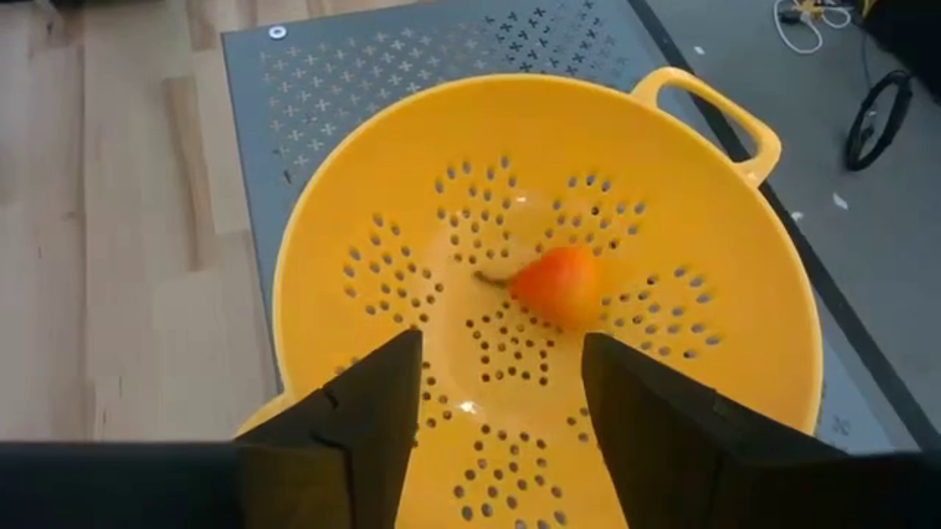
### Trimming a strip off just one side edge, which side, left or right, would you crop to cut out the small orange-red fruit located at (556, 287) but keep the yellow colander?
Right.

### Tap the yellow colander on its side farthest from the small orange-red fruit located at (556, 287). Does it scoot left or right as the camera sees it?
Right.

